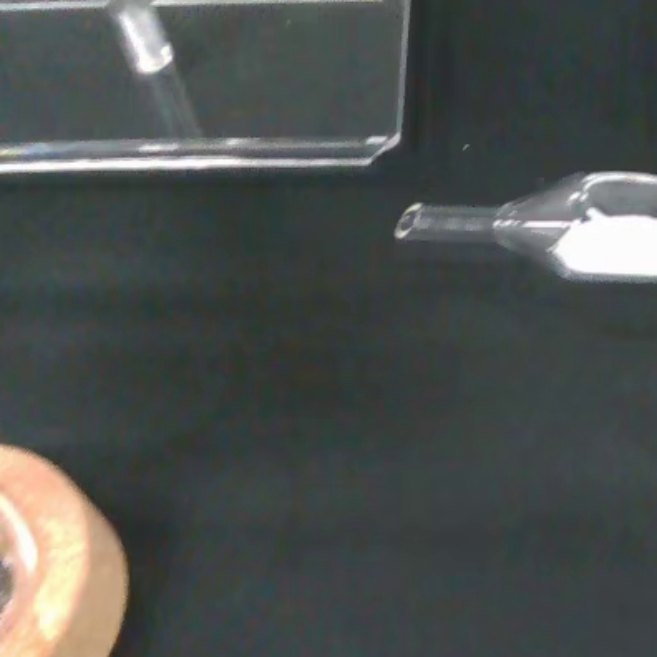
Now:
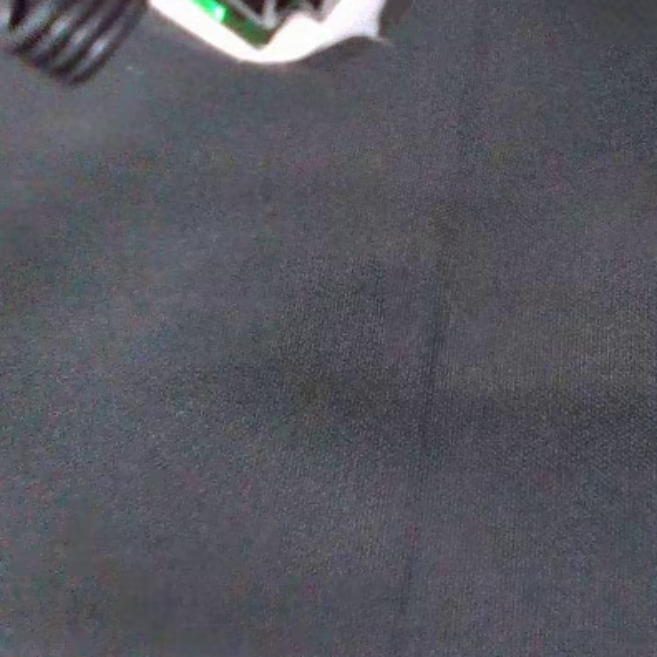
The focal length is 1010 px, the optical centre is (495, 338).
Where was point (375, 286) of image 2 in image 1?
[631, 339]
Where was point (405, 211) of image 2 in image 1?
[637, 295]
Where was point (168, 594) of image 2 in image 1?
[563, 509]
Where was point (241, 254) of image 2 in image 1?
[550, 326]
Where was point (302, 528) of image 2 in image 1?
[625, 471]
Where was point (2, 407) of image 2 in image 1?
[442, 420]
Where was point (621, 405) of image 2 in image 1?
out of view
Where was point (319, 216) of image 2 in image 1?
[589, 301]
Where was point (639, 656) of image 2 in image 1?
out of view
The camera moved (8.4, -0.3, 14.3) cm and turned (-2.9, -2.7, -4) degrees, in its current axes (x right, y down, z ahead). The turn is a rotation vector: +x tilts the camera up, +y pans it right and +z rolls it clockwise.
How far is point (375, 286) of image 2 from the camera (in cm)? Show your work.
In image 1: (631, 339)
Lens distortion: small
Corrected for the turn = (631, 339) rotated by (2.9, 2.7, 4) degrees = (681, 299)
Parallax in x = 681 - 375 = 306 px
Pixels from centre = 681 - 495 = 186 px
Depth = (focal length * move right - pixels from centre * move ahead) / parallax = (1010 * 8.4 - 186 * 14.3) / 306 = (8484 - 2659.8) / 306 = 5824.2 / 306 = 19.0 cm
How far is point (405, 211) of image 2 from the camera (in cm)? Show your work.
In image 1: (637, 295)
Lens distortion: small
Corrected for the turn = (637, 295) rotated by (2.9, 2.7, 4) degrees = (691, 255)
Parallax in x = 691 - 405 = 286 px
Pixels from centre = 691 - 495 = 196 px
Depth = (focal length * move right - pixels from centre * move ahead) / parallax = (1010 * 8.4 - 196 * 14.3) / 286 = (8484 - 2802.8) / 286 = 5681.2 / 286 = 19.9 cm
